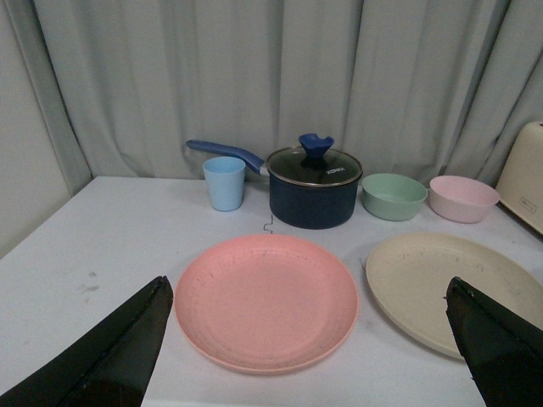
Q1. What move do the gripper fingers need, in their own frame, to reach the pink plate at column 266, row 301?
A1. 1.4cm to the left, then 25.3cm down, then 24.2cm forward.

